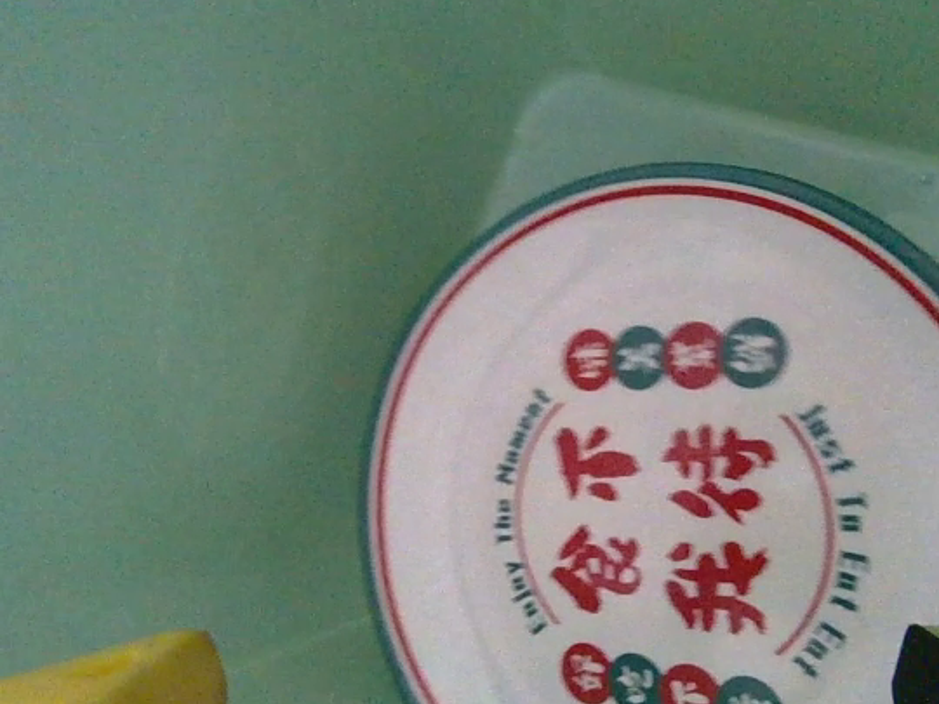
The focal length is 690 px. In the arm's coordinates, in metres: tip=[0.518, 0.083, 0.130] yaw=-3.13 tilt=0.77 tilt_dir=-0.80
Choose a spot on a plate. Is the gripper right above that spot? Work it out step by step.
Plate: at (705, 438)
Where the gripper would land: (760, 570)
Error right in the image ≈ -0.013 m
Error up in the image ≈ 0.032 m
Image right, in the arm's axes = (cos(yaw), sin(yaw)) = (cos(-3.13), sin(-3.13)) = (-1.000, -0.012)
Image up, in the arm's axes = (-sin(yaw), cos(yaw)) = (0.012, -1.000)
Move = error right × image right + error up × image up = -0.013 × (-1.000, -0.012) + 0.032 × (0.012, -1.000) = (0.013, -0.032) m
Goal = tip + move = (0.518, 0.083) + (0.013, -0.032) = (0.531, 0.051) m
Length of the move = √(0.013² + (-0.032)²) = 0.035 m
Lined up (within 0.02 m)? 0.035 ≥ 0.02, so no
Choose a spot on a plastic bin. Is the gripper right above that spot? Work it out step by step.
Plastic bin: at (435, 108)
Where the gripper would land: (760, 570)
Error right in the image ≈ -0.089 m
Error up in the image ≈ 0.136 m
Image right, in the arm's axes = (cos(yaw), sin(yaw)) = (cos(-3.13), sin(-3.13)) = (-1.000, -0.012)
Image up, in the arm's axes = (-sin(yaw), cos(yaw)) = (0.012, -1.000)
Move = error right × image right + error up × image up = -0.089 × (-1.000, -0.012) + 0.136 × (0.012, -1.000) = (0.091, -0.135) m
Goal = tip + move = (0.518, 0.083) + (0.091, -0.135) = (0.609, -0.052) m
Length of the move = √(0.091² + (-0.135)²) = 0.163 m
Lined up (within 0.02 m)? 0.163 ≥ 0.02, so no
